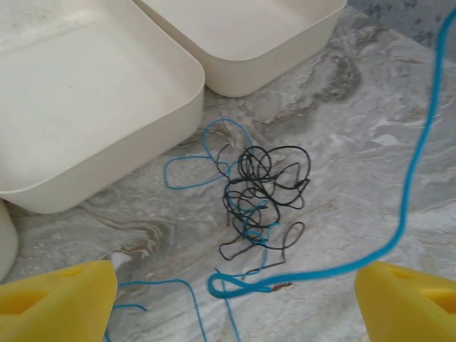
What is the Euclidean distance from the gripper fingertips to the white trays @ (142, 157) in metres?
0.254 m.
